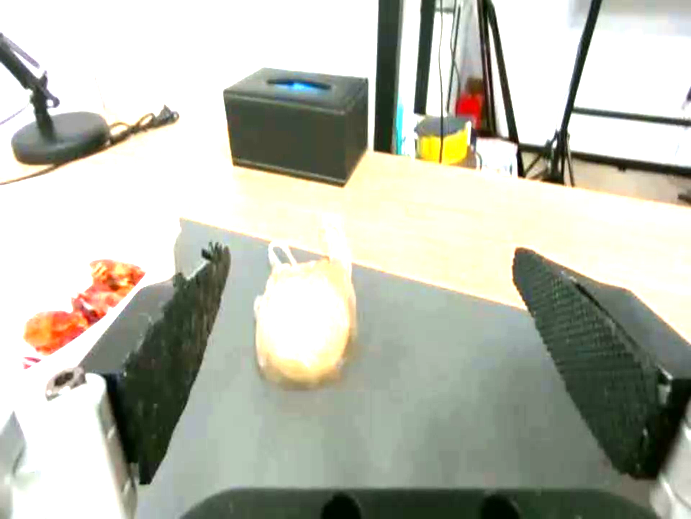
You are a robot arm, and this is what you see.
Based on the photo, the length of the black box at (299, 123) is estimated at 22.3 cm.
